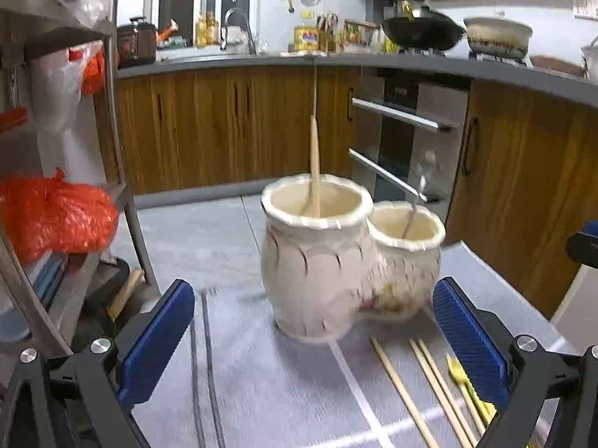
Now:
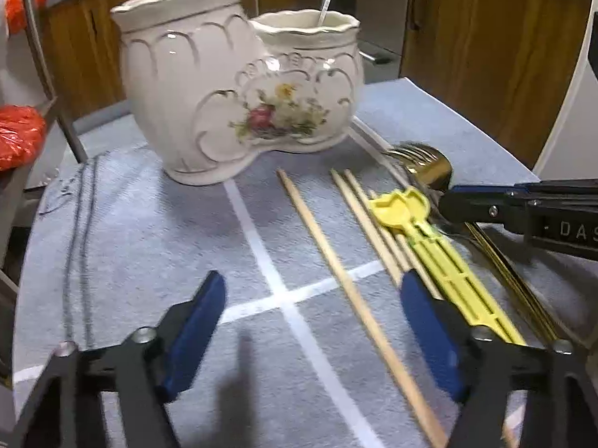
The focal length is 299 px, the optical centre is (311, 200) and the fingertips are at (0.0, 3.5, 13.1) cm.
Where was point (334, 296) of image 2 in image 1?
[412, 430]
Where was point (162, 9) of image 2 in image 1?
[322, 233]
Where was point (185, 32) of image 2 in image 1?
[336, 253]
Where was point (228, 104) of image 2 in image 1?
[351, 298]
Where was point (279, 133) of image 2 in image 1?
[376, 312]
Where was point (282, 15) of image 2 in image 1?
[385, 210]
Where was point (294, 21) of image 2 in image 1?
[394, 219]
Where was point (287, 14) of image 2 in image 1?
[388, 209]
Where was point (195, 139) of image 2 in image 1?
[321, 318]
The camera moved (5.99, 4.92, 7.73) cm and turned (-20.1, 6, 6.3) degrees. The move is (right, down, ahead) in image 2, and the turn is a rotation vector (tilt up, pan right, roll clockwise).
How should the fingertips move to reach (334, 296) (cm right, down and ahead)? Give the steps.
Match in image 1: (412, 430)
Lens distortion: too large to triangulate
Estimated depth ≈ 14.6 cm
Right of the camera ≈ 1.2 cm
Down from the camera ≈ 4.9 cm
Offset = (right, down, depth) − fingertips = (1.2, 4.9, 14.6) − (0.0, 3.5, 13.1) = (1.2, 1.4, 1.5) cm
Between the fingers? maybe
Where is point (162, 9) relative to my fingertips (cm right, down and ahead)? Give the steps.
Match in image 1: (322, 233)
Lens distortion: too large to triangulate
Estimated depth ≈ 11.4 cm
Right of the camera ≈ -7.5 cm
Down from the camera ≈ -9.7 cm
Offset = (right, down, depth) − fingertips = (-7.5, -9.7, 11.4) − (0.0, 3.5, 13.1) = (-7.5, -13.2, -1.7) cm
Between the fingers? no
